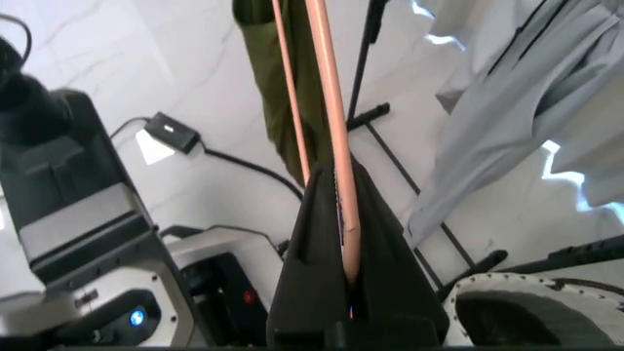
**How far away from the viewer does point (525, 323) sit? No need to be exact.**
941 mm

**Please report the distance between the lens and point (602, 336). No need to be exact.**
762 mm

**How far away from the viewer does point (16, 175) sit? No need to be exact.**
440 mm

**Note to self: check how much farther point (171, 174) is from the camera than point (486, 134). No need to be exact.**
765 mm

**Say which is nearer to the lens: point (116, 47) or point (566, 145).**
point (566, 145)

